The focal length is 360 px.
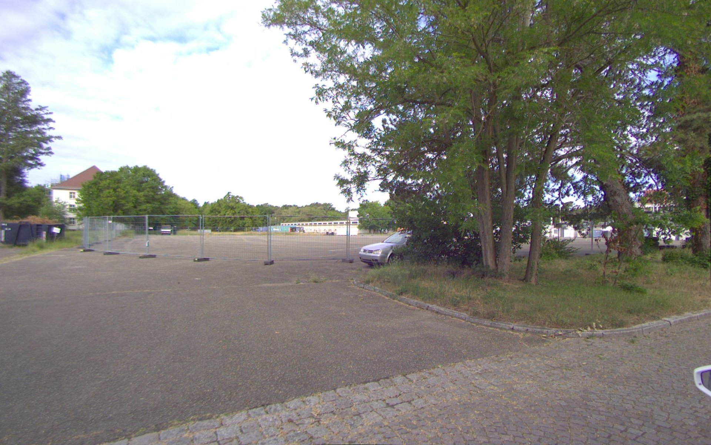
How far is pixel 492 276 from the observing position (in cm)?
891

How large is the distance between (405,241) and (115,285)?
8.11 meters

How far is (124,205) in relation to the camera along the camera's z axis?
70067 millimetres

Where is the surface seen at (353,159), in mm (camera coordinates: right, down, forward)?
(-152, -1973, 11388)

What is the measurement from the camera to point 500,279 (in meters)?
9.00

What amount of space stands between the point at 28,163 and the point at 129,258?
80.9 metres

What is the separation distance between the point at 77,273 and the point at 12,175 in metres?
83.8

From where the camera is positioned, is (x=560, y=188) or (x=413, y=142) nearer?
(x=413, y=142)

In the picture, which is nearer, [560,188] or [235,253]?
[235,253]

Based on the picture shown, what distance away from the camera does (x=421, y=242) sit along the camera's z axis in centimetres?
1268

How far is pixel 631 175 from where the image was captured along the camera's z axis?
1930 centimetres

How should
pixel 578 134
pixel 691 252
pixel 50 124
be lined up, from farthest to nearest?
pixel 50 124 → pixel 691 252 → pixel 578 134

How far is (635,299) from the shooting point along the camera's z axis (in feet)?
22.8

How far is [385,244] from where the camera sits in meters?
13.7

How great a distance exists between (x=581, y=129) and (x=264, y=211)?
12520 mm

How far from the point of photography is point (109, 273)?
422 inches

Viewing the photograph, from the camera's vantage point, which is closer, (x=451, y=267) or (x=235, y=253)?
(x=451, y=267)

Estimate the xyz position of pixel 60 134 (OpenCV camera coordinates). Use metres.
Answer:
(-59.75, -17.41, 73.22)

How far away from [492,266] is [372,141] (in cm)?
449

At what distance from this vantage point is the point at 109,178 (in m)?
66.3

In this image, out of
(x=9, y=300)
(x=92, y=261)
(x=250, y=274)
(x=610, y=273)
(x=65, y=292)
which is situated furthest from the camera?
(x=92, y=261)

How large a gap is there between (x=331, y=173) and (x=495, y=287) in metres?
5.95

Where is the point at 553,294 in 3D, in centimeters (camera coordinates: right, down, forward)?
(392, 134, 733)
